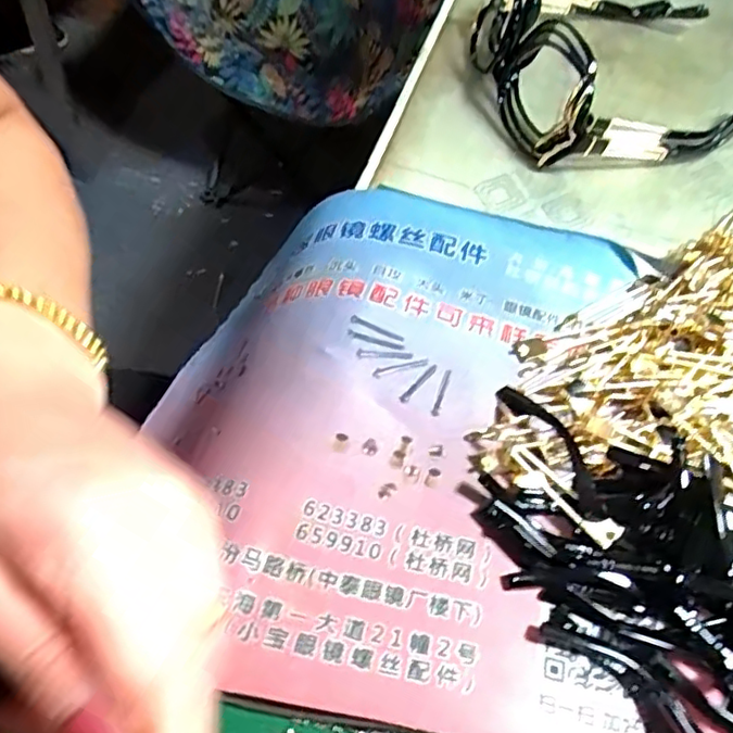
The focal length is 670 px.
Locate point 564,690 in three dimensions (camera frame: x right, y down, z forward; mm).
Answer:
(72, 118, 232)

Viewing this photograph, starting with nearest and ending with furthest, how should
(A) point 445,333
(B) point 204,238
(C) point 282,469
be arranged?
1. (C) point 282,469
2. (A) point 445,333
3. (B) point 204,238

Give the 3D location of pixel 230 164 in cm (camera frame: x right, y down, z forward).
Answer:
(-31.3, -47.0, 160.8)

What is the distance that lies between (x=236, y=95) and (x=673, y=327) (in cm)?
94.7

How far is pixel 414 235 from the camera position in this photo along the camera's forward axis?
339 mm

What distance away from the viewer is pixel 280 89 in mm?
1055

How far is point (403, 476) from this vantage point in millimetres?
278

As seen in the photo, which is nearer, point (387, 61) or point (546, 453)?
point (546, 453)

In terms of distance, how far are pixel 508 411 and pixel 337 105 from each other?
884mm

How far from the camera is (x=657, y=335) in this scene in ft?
1.01

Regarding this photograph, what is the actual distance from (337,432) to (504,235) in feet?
0.46

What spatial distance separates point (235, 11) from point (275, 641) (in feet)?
3.87

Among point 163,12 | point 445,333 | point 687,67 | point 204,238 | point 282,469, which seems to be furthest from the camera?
point 204,238

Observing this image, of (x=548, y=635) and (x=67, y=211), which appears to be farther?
(x=67, y=211)

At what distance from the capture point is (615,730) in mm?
226

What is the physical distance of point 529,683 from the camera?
23.1 centimetres

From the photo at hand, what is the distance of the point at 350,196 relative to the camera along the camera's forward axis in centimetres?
36.2

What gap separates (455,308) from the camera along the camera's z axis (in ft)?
1.04

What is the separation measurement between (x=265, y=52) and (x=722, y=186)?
96.4cm

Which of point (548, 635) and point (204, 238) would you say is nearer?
point (548, 635)

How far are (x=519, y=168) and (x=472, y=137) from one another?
0.04m

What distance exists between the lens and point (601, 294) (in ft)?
1.09

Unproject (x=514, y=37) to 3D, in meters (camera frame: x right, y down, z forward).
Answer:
(0.091, -0.201, 0.413)
